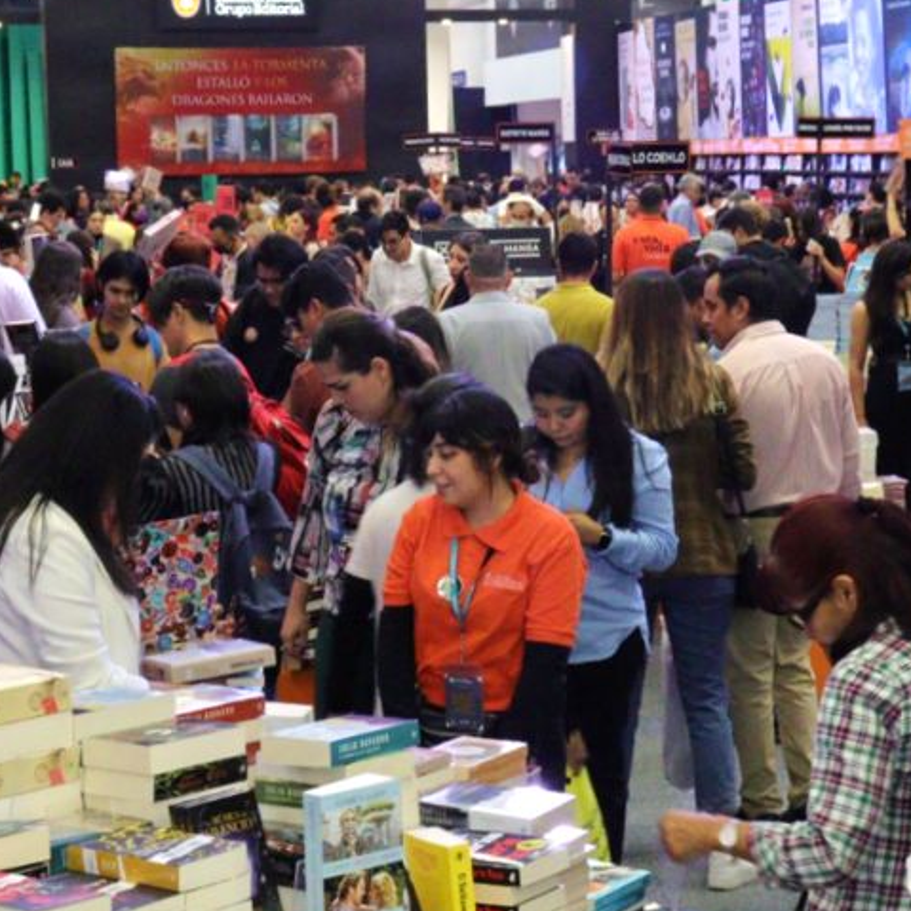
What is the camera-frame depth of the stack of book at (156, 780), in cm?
263.7
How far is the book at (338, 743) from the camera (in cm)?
282.6
